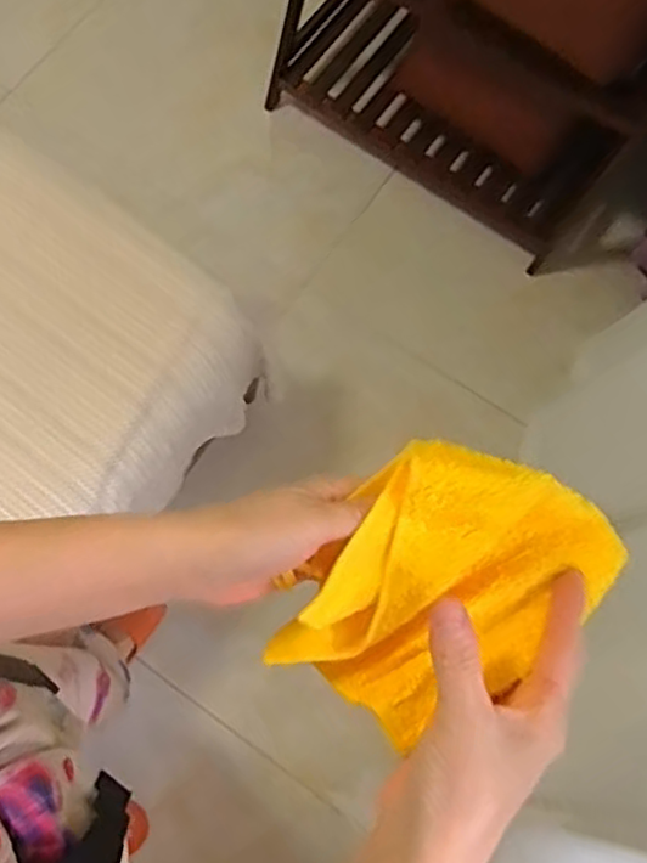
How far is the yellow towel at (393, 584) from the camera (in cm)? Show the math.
Endpoints: (575, 491), (395, 750)
Physical size: about 16.2 cm
Size in the image = sqrt((575 - 395)^2 + (750 - 491)^2) = 315 px
Focal length: about 800 px
Depth = focal length * physical size / size in the image = 800 * 16.2 / 315 = 41.1 cm
